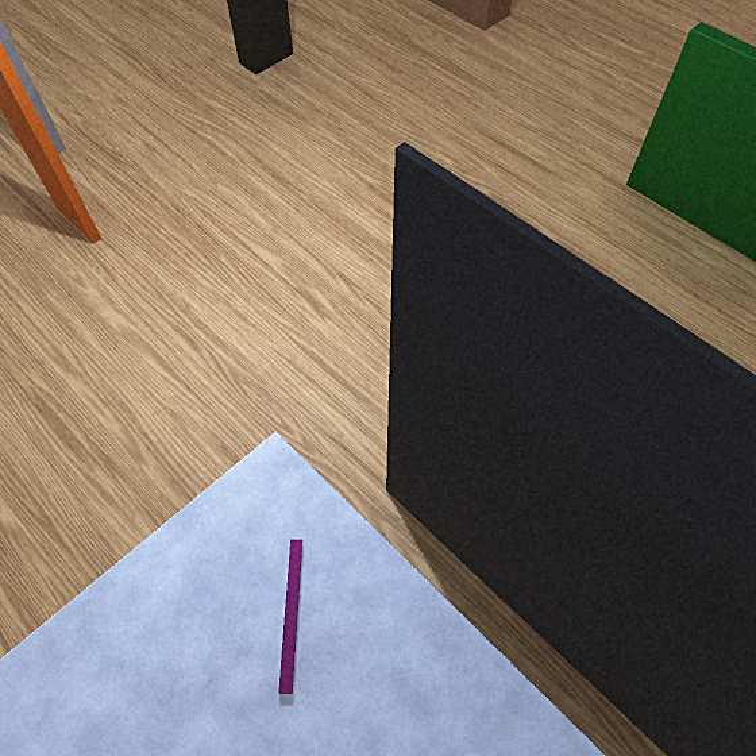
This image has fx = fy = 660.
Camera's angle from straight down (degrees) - 31 deg
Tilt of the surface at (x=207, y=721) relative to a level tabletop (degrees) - 0 deg
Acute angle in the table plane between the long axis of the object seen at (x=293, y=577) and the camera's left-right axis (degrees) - 90 deg
